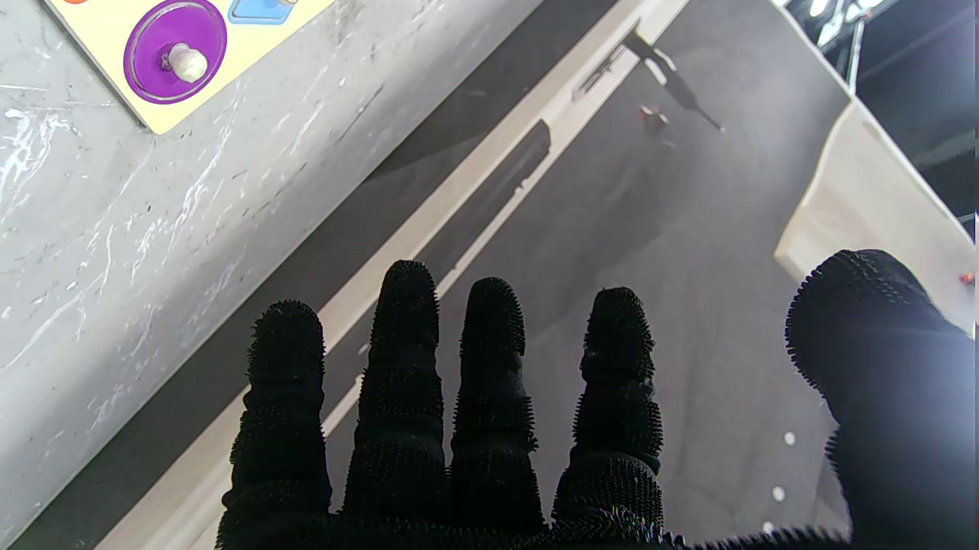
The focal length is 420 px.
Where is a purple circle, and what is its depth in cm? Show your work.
Location: (174, 49)
Edges: (125, 52), (225, 52)
Apparent size = 225 - 125 = 100 px
True size ≈ 4.4 cm
Distance from the camera = focal length * true size / apparent size = 420 * 4.4 / 100 = 18.5 cm
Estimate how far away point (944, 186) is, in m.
2.878
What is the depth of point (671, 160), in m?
0.729
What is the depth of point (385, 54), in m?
0.352
